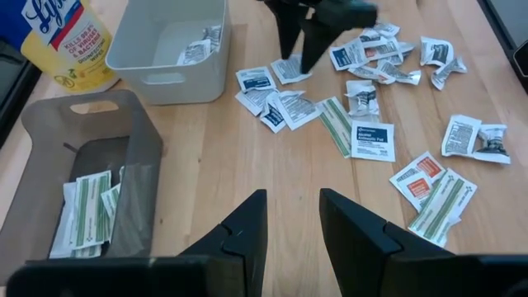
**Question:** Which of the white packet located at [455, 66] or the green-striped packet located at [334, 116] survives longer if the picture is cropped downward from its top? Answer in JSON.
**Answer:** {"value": "the green-striped packet"}

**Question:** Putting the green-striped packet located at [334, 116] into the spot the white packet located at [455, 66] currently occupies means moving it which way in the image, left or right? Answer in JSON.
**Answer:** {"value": "right"}

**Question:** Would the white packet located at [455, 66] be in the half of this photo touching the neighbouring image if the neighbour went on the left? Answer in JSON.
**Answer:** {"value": "no"}

